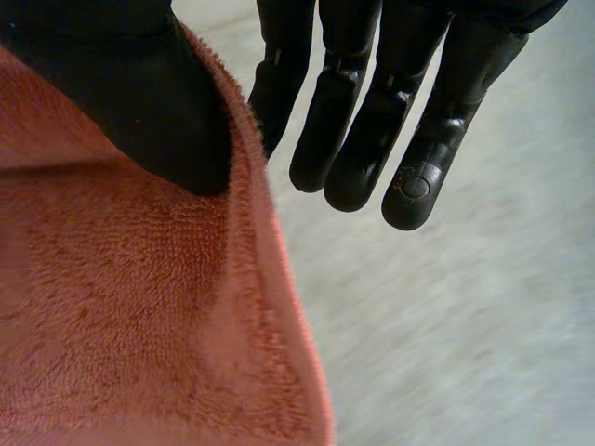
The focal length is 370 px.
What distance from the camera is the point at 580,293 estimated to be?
76.2cm

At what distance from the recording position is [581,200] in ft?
2.655

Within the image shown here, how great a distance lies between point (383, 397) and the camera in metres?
0.584

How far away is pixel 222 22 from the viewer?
23.76 inches

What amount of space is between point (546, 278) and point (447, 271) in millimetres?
247

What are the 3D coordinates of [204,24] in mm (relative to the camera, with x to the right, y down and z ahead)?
(-146, -319, 593)

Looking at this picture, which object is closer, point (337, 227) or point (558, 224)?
point (337, 227)

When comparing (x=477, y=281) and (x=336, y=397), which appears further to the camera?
(x=477, y=281)

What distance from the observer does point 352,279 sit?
1.972 ft

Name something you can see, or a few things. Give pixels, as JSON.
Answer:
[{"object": "towel", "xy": [130, 307]}]

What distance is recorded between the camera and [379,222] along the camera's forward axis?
0.636 m

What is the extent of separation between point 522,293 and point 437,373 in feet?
0.833

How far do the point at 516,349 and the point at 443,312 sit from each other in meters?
0.178

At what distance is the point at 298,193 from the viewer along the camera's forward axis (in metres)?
0.596

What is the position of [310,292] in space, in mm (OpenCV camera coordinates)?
(25, 113, 574)

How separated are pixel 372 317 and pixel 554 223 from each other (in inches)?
19.01

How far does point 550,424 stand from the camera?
0.681 m

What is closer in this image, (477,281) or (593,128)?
(477,281)
